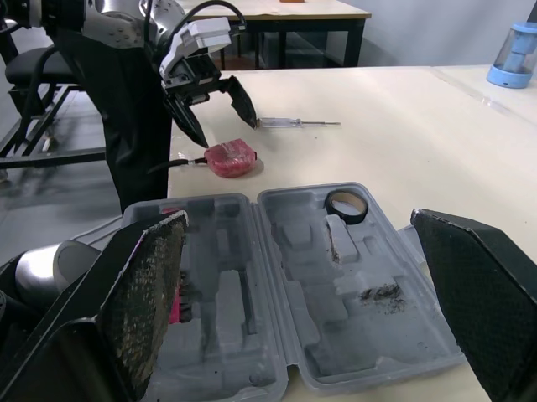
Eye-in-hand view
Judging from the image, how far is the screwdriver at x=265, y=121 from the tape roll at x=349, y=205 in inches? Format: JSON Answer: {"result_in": 8.6}
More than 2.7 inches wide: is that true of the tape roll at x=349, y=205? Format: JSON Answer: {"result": false}
